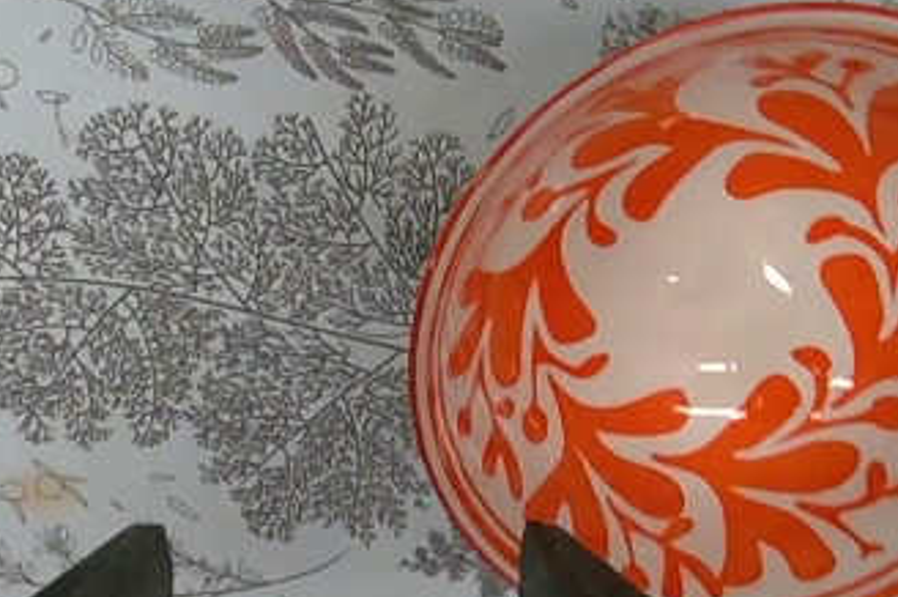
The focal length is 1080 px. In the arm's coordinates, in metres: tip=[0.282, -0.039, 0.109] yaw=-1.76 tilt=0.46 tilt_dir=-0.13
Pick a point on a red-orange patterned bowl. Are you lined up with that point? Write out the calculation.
Red-orange patterned bowl: pixel (773, 308)
Spot straight below the gripper: (361, 316)
Error right in the picture ≈ 0.084 m
Error up in the picture ≈ 0.009 m
Picture right, in the arm's axes = (cos(yaw), sin(yaw)) = (cos(-1.76), sin(-1.76)) = (-0.188, -0.982)
Picture up, in the arm's axes = (-sin(yaw), cos(yaw)) = (0.982, -0.188)
Move = error right * picture right + error up * picture up = 0.084 * (-0.188, -0.982) + 0.009 * (0.982, -0.188) = (-0.007, -0.084) m
New position = tip + move = (0.282, -0.039) + (-0.007, -0.084) = (0.275, -0.123) m
Distance to move = sqrt((-0.007)^2 + (-0.084)^2) = 0.084 m
Lined up (within 0.02 m)? 0.084 >= 0.02, so no
